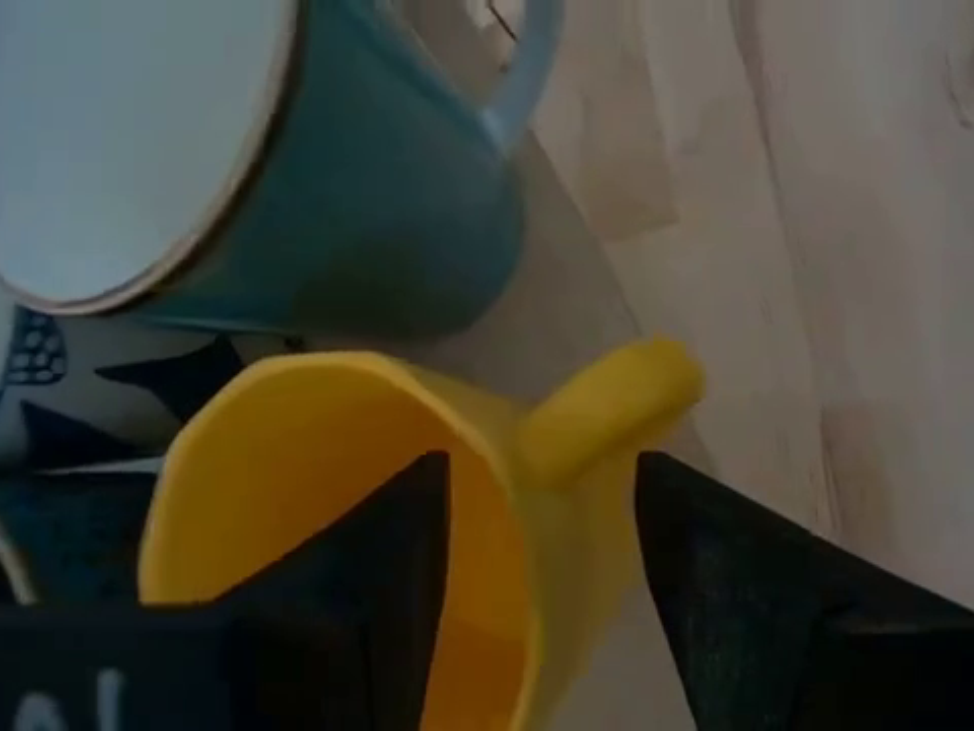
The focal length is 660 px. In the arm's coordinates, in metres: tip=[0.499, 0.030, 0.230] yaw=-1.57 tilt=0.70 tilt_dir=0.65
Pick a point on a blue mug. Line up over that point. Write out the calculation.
Blue mug: at (230, 185)
Going straight down, the gripper lands at: (590, 487)
Offset right in the image ≈ -0.043 m
Offset up in the image ≈ 0.049 m
Image right, in the arm's axes = (cos(yaw), sin(yaw)) = (cos(-1.57), sin(-1.57)) = (0.001, -1.000)
Image up, in the arm's axes = (-sin(yaw), cos(yaw)) = (1.000, 0.001)
Move = offset right × image right + offset up × image up = -0.043 × (0.001, -1.000) + 0.049 × (1.000, 0.001) = (0.049, 0.043) m
New position = tip + move = (0.499, 0.030) + (0.049, 0.043) = (0.548, 0.073) m
Distance to move = √(0.049² + 0.043²) = 0.065 m
Lined up before the move (within 0.02 m)? 0.065 ≥ 0.02, so no
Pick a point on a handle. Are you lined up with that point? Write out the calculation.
Handle: at (613, 396)
Going straight down, the gripper lands at: (590, 487)
Offset right in the image ≈ 0.005 m
Offset up in the image ≈ 0.017 m
Image right, in the arm's axes = (cos(yaw), sin(yaw)) = (cos(-1.57), sin(-1.57)) = (0.001, -1.000)
Image up, in the arm's axes = (-sin(yaw), cos(yaw)) = (1.000, 0.001)
Move = offset right × image right + offset up × image up = 0.005 × (0.001, -1.000) + 0.017 × (1.000, 0.001) = (0.017, -0.005) m
New position = tip + move = (0.499, 0.030) + (0.017, -0.005) = (0.516, 0.025) m
Distance to move = √(0.017² + (-0.005)²) = 0.018 m
Lined up (within 0.02 m)? 0.018 < 0.02, so yes
